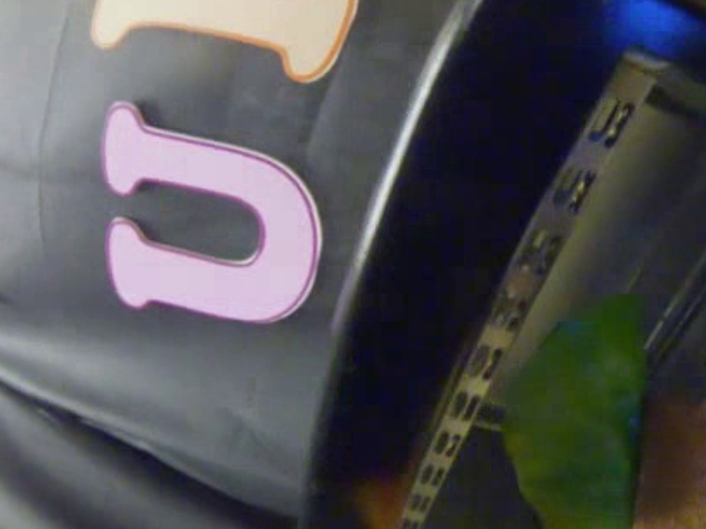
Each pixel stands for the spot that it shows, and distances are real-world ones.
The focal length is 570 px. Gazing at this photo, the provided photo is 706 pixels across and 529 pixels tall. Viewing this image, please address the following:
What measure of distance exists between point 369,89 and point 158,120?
257mm

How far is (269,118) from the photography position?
58.1 centimetres

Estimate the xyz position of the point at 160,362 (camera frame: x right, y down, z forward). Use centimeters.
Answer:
(-29.1, 14.2, 78.2)

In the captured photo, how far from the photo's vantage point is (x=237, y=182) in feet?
2.066

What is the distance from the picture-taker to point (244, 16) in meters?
0.529

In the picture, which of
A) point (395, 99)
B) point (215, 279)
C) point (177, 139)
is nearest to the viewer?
point (395, 99)

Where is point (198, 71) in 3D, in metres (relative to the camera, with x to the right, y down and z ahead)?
(-0.190, -0.232, 0.572)

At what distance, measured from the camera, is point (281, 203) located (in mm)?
629

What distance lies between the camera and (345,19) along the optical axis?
50.9 cm

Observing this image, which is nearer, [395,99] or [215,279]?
[395,99]

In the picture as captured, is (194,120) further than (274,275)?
No

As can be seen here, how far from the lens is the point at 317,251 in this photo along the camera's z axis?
0.649 metres

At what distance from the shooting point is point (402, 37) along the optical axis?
50.5 centimetres

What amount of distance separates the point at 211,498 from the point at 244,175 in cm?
53.7

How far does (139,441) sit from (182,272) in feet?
1.127

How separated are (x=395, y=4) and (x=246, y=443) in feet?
2.126

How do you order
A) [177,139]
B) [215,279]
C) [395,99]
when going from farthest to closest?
1. [215,279]
2. [177,139]
3. [395,99]

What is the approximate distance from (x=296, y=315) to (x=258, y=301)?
53 millimetres

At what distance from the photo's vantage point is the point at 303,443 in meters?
0.752

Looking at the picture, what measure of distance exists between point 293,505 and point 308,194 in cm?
50.7

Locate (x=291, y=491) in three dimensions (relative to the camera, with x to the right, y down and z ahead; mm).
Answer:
(-116, 362, 775)

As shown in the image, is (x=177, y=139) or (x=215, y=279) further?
(x=215, y=279)

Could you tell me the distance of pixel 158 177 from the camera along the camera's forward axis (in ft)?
2.144
